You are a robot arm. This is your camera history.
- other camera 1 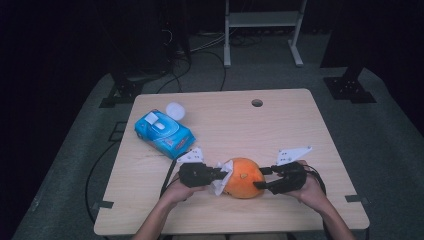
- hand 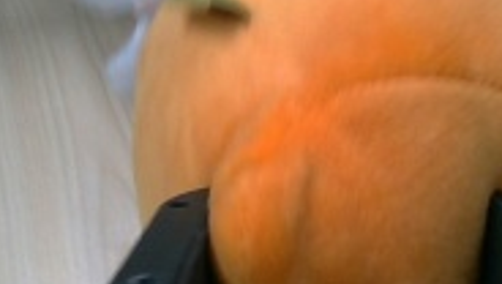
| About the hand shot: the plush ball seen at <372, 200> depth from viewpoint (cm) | 8 |
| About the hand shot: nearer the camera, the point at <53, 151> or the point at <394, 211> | point at <394, 211> |
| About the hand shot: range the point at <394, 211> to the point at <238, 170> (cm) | 2 |
